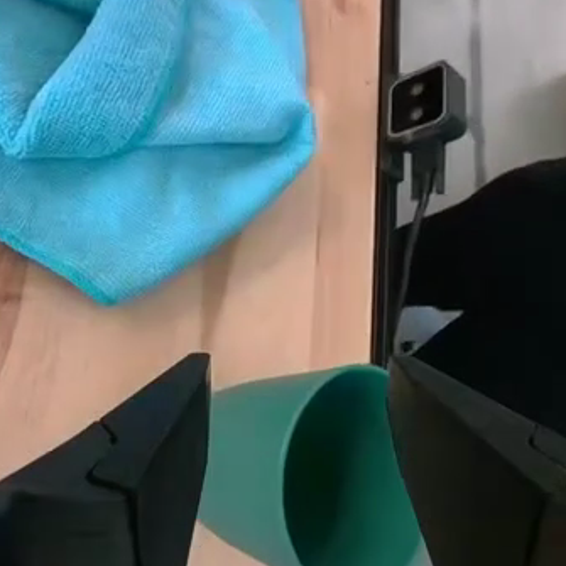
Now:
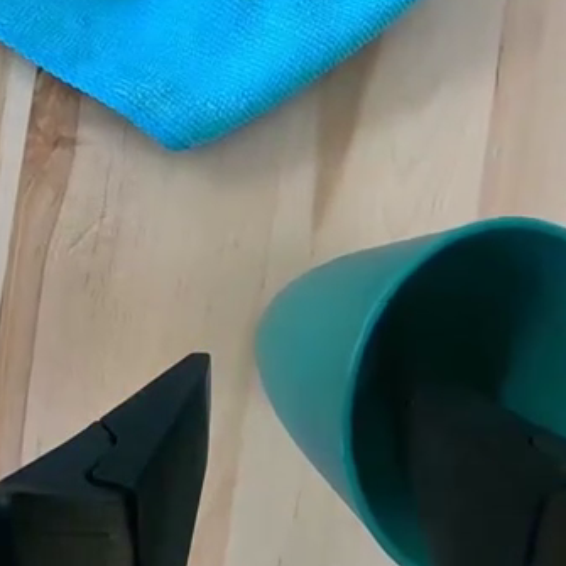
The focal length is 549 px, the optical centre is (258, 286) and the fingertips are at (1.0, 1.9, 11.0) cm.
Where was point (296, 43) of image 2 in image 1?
[195, 230]
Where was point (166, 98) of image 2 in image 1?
[100, 265]
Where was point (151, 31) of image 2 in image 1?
[87, 217]
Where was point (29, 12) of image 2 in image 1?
out of view
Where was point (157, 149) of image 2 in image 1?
[87, 305]
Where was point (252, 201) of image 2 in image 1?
[157, 345]
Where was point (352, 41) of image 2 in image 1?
[232, 227]
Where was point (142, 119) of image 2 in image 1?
[82, 282]
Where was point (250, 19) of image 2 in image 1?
[161, 211]
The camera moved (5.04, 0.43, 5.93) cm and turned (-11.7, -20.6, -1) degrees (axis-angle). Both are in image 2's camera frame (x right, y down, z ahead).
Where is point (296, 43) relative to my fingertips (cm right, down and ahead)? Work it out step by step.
In image 1: (195, 230)
Lens distortion: small
Without the rotation = (195, 230) rotated by (11.7, 20.6, 1) degrees = (400, 109)
Disparity in x = 400 − 296 = 104 px
Pixels from centre = 400 − 258 = 142 px
Depth = (focal length × move right − pixels from centre × move ahead) / disparity = (549 × 5.04 − 142 × 5.93) / 104 = (2766.96 − 842.06) / 104 = 1924.9 / 104 = 18.5 cm
Right of the camera = (x − centre x) × depth / focal length = (296 − 258) × 18.5 / 549 = 1.3 cm
Down from the camera = (y − centre y) × depth / focal length = (43 − 286) × 18.5 / 549 = -8.2 cm
Offset = (right, down, depth) − fingertips = (1.3, -8.2, 18.5) − (1.0, 1.9, 11.0) = (0.3, -10.1, 7.5) cm
Between the fingers? no
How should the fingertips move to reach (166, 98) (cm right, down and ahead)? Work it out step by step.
In image 1: (100, 265)
Lens distortion: small
Without the rotation = (100, 265) rotated by (11.7, 20.6, 1) degrees = (302, 151)
Disparity in x = 302 − 166 = 136 px
Pixels from centre = 302 − 258 = 44 px
Depth = (focal length × move right − pixels from centre × move ahead) / disparity = (549 × 5.04 − 44 × 5.93) / 136 = (2766.96 − 260.92) / 136 = 2506.04 / 136 = 18.4 cm
Right of the camera = (x − centre x) × depth / focal length = (166 − 258) × 18.4 / 549 = -3.1 cm
Down from the camera = (y − centre y) × depth / focal length = (98 − 286) × 18.4 / 549 = -6.3 cm
Offset = (right, down, depth) − fingertips = (-3.1, -6.3, 18.4) − (1.0, 1.9, 11.0) = (-4.1, -8.2, 7.4) cm
Between the fingers? no
